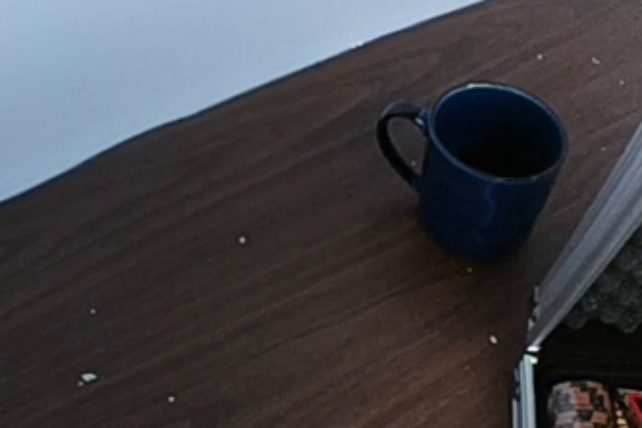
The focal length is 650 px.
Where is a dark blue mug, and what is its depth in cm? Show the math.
Location: (496, 141)
Edges: (447, 95), (527, 234)
Apparent span = sqrt((527 - 447)^2 + (234 - 95)^2) = 160 px
Actual span: about 10.2 cm
Depth = focal length * actual span / apparent span = 650 * 10.2 / 160 = 41.4 cm
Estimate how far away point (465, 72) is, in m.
0.54
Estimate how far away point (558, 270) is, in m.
0.30
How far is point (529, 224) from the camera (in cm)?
39.6
